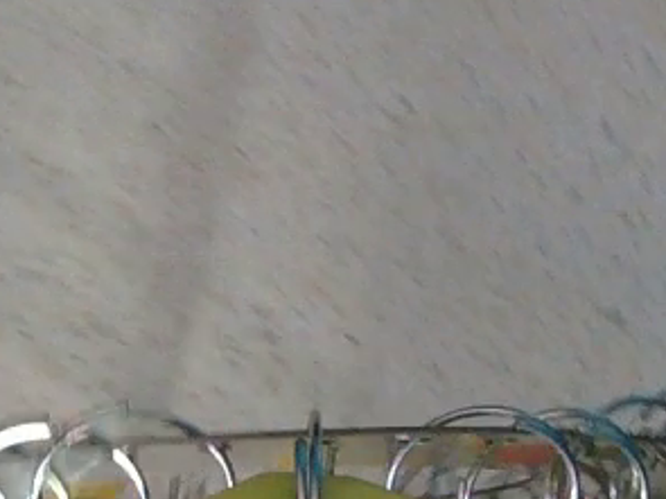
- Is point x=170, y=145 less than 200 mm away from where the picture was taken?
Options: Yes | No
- No
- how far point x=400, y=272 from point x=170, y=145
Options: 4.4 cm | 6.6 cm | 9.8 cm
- 9.8 cm
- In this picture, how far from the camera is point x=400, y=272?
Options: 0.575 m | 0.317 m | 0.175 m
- 0.317 m
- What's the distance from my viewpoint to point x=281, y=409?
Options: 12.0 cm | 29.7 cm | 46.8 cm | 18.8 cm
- 29.7 cm
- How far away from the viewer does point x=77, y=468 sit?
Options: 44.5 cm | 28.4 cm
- 28.4 cm
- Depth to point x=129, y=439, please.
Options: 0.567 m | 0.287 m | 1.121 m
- 0.287 m
